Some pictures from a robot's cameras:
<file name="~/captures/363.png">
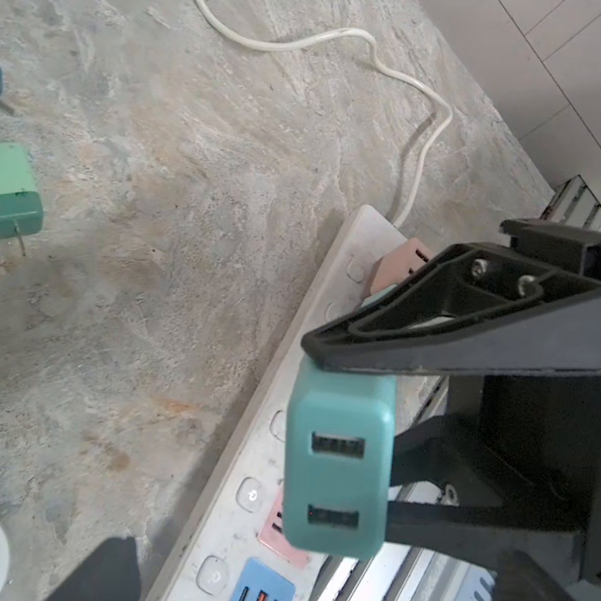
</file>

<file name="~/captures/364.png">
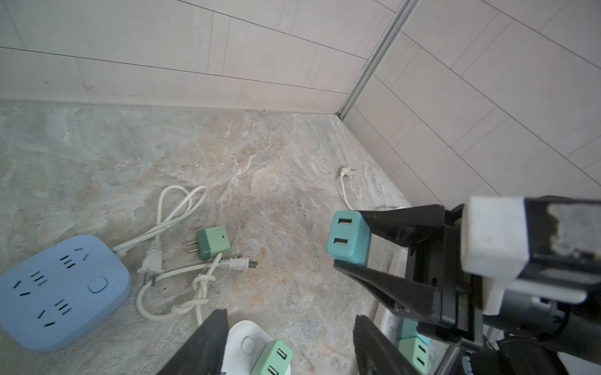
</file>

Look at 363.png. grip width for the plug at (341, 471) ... 0.026 metres
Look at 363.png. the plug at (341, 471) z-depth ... 0.121 metres
